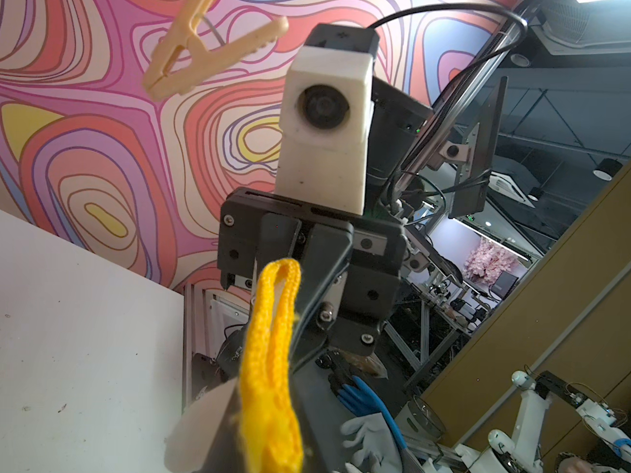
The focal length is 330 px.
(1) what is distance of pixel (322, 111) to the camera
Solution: Pixel (322, 111) sits about 14.8 cm away.
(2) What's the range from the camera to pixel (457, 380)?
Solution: Depth: 248.8 cm.
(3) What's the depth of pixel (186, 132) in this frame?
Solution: About 58.7 cm from the camera.
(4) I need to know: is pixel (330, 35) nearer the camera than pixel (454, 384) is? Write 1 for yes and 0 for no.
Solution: 1
